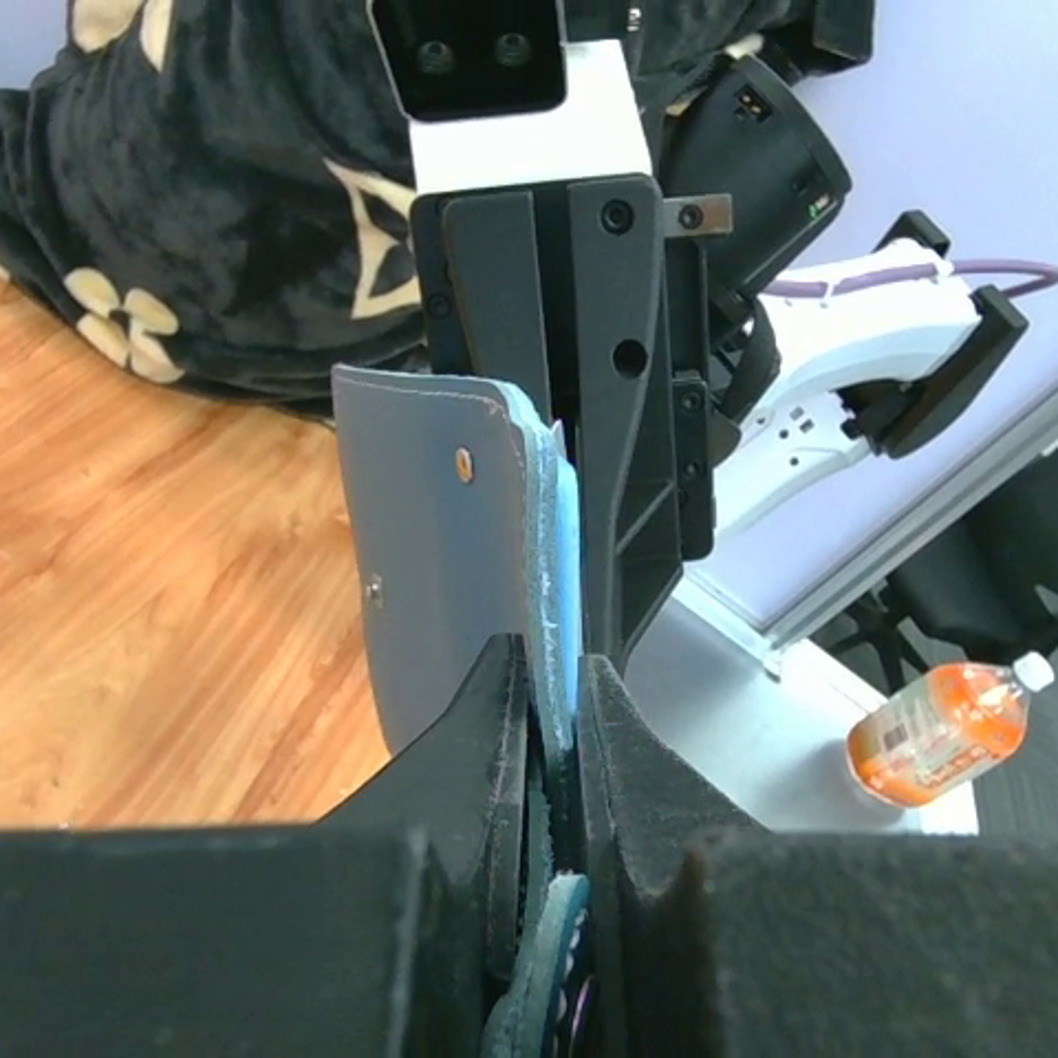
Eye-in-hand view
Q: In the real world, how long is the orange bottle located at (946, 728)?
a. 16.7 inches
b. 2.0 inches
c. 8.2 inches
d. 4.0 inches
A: c
